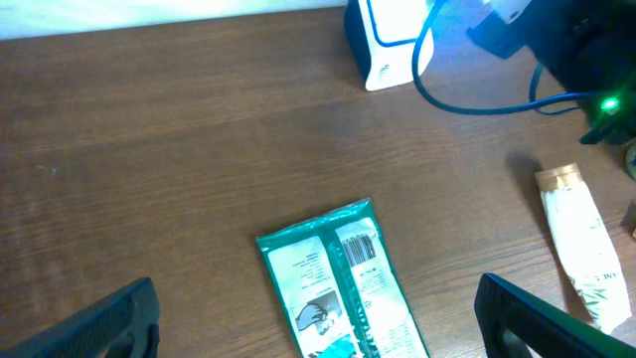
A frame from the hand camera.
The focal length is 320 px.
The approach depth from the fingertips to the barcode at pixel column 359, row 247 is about 8.9 inches.
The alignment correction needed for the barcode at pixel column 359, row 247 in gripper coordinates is 1.8 inches to the right and 6.3 inches down.
